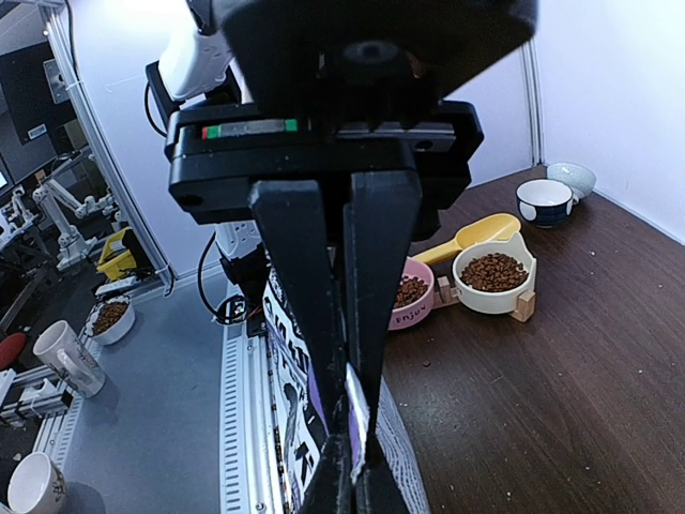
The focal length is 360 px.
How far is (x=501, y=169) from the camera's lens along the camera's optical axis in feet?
2.932

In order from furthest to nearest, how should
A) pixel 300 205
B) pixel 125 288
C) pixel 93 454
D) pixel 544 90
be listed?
pixel 125 288, pixel 544 90, pixel 93 454, pixel 300 205

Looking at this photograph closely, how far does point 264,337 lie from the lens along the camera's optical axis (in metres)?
0.589

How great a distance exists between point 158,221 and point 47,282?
153.50 inches

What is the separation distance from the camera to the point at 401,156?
0.324ft

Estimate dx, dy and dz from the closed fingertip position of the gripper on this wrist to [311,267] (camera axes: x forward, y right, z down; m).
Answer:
(0.004, -0.011, -0.051)

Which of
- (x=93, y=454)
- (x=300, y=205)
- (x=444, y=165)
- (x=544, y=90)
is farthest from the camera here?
(x=544, y=90)

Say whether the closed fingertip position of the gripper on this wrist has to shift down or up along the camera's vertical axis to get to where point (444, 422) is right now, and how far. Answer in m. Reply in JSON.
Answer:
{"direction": "down", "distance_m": 0.142}

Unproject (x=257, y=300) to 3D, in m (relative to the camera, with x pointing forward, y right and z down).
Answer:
(0.635, -0.162, 0.082)

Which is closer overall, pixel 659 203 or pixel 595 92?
pixel 659 203

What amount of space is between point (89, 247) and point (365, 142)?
146.6cm

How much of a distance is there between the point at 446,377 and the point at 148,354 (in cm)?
55.1

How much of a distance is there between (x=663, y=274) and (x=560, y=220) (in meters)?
0.220

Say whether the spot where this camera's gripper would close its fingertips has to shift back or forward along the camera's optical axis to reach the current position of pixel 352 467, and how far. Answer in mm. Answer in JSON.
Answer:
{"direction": "back", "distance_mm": 18}

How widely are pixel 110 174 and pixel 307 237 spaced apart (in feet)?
2.583

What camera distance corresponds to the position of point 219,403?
489 millimetres

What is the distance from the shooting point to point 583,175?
0.608m

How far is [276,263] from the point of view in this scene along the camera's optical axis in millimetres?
95

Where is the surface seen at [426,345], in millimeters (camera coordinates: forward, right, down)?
(491, 110, 127)

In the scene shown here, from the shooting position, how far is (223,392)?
50.7 cm

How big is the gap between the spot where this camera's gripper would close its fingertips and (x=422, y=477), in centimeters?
31.7

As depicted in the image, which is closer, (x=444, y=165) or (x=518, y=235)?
(x=444, y=165)

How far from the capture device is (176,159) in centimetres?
9.2

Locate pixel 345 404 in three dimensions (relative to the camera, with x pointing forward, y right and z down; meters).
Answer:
(0.095, -0.001, 0.042)

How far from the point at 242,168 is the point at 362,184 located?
33 millimetres

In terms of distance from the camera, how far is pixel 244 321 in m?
0.635

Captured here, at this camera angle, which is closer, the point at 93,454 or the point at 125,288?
the point at 93,454
